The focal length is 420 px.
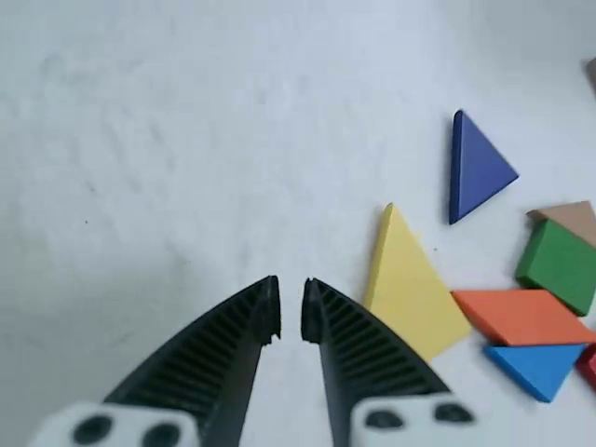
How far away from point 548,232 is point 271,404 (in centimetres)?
16.2

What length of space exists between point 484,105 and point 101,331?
0.751 feet

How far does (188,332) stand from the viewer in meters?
0.099

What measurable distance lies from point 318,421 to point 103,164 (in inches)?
5.77

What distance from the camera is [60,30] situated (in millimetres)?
209

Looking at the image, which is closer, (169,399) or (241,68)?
(169,399)

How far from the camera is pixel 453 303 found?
200mm

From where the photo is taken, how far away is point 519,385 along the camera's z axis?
19.5cm

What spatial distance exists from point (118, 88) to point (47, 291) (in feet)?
0.327

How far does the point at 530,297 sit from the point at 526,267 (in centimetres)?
1.5

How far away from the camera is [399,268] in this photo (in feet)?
0.657

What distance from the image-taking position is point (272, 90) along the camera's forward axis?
220mm

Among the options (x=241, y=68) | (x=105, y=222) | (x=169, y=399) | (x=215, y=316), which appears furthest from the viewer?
(x=241, y=68)

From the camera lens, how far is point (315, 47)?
236 millimetres

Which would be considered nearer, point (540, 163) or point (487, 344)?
point (487, 344)

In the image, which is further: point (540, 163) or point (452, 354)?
point (540, 163)

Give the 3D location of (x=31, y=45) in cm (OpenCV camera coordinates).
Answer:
(-13.5, -8.7, 20.3)

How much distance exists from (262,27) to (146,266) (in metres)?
0.145

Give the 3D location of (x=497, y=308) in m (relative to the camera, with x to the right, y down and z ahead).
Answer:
(0.089, 0.040, 0.200)

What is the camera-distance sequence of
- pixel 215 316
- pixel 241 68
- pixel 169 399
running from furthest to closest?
pixel 241 68, pixel 215 316, pixel 169 399

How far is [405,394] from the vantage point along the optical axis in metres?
0.081

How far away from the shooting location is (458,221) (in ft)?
0.708

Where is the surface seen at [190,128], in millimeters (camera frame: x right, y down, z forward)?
(-58, -47, 205)
